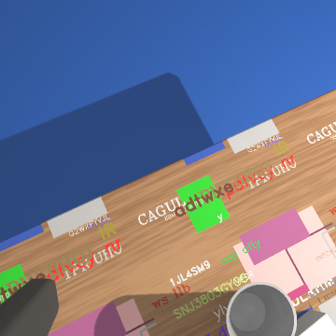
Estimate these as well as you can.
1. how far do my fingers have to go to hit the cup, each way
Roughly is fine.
Right by 8 centimeters, down by 26 centimeters, forward by 30 centimeters
